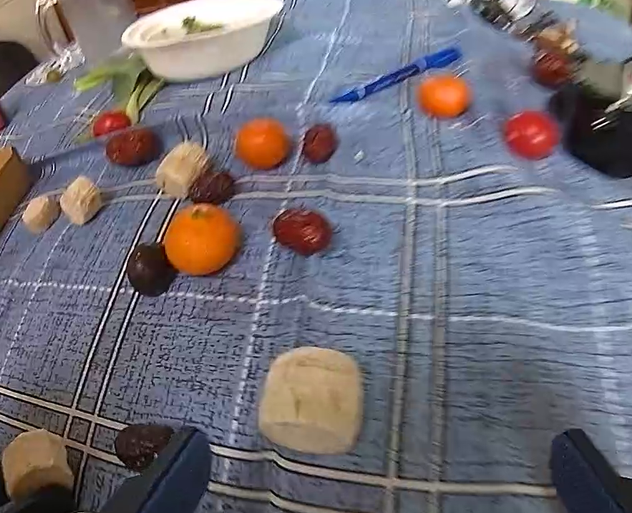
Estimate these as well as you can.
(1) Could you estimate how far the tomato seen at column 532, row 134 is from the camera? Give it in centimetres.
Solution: Roughly 22.1cm from the viewpoint.
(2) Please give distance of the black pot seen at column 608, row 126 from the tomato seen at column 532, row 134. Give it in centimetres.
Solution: Looks like 4.6cm.
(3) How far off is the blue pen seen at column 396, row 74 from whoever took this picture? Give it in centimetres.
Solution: The depth is 31.3cm.
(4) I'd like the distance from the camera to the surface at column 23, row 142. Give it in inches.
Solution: Estimated at 15.5in.
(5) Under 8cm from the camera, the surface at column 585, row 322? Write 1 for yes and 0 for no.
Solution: 0
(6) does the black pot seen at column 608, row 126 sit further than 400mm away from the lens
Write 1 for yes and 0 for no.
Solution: 0
